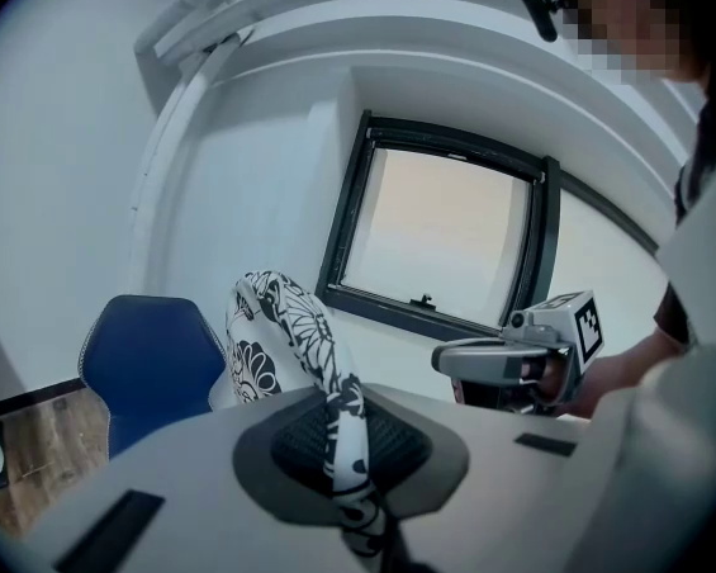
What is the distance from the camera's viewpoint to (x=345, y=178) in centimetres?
77.1

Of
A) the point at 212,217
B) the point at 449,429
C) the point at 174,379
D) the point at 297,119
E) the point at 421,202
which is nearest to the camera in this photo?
the point at 449,429

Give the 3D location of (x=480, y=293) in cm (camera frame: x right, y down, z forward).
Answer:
(56.2, 3.1, 80.3)

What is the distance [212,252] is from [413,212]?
2.946 feet

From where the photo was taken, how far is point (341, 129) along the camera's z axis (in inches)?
24.23

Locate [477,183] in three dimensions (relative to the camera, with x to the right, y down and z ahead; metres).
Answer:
(0.565, -0.481, 0.767)

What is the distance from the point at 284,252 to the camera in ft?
1.840

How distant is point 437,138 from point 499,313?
0.844 meters

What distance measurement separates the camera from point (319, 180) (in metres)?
0.596

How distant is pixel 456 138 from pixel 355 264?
76.4cm

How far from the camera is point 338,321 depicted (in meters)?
0.914

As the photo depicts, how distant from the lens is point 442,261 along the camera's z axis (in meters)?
0.827

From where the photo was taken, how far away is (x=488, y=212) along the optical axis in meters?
0.771

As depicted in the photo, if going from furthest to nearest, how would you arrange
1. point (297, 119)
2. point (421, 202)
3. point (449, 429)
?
point (421, 202), point (297, 119), point (449, 429)

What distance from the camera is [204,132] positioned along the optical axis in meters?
0.655

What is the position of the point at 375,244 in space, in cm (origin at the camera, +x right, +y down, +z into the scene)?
(8.4, -19.7, 87.6)

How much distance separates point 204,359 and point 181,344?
0.293ft

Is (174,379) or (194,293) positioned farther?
(194,293)

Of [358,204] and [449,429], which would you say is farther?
[358,204]

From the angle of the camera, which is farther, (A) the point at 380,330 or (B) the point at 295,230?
(A) the point at 380,330

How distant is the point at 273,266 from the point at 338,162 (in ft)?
1.606

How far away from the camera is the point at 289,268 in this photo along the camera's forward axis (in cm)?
58.0

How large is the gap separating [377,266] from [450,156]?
0.608 metres
